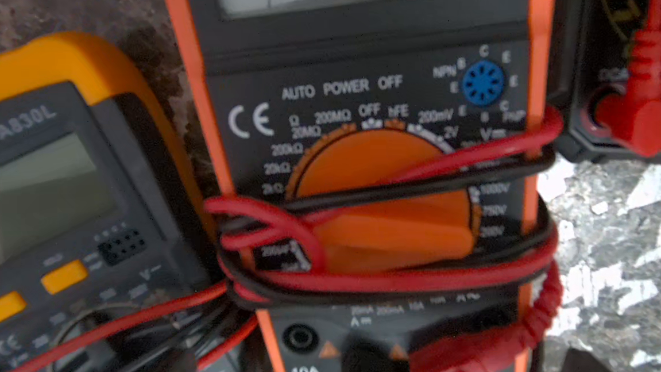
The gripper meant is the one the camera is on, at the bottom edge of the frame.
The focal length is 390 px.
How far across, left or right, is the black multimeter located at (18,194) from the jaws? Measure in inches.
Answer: left by 3.6
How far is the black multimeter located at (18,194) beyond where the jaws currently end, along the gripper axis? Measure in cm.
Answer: 2.2
